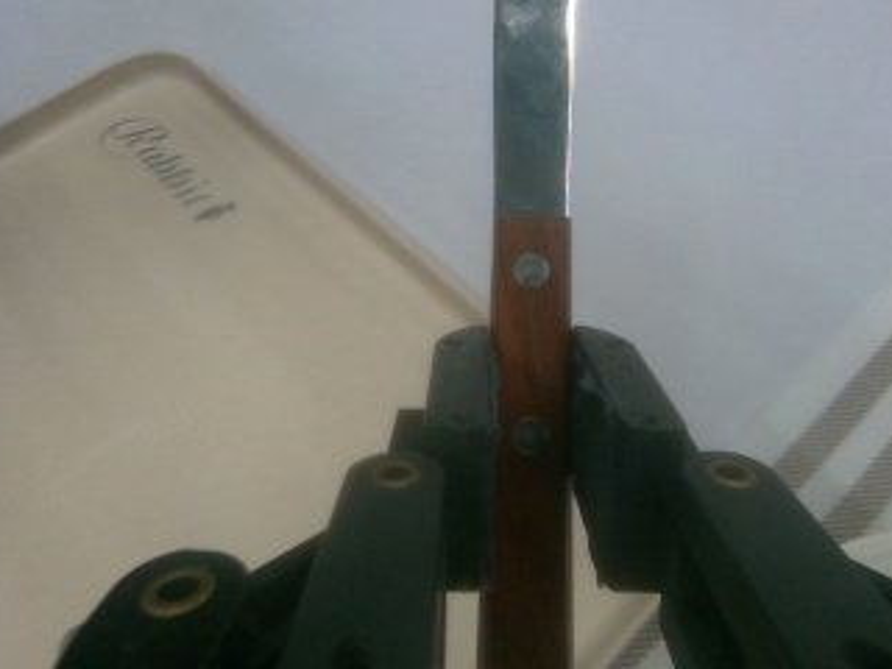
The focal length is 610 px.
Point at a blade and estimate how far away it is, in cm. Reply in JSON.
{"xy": [531, 96], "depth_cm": 9.0}
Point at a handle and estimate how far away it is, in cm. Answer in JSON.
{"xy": [528, 377], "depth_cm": 8.8}
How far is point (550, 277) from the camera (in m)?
0.09
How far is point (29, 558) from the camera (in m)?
0.22
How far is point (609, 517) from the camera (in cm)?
7.2
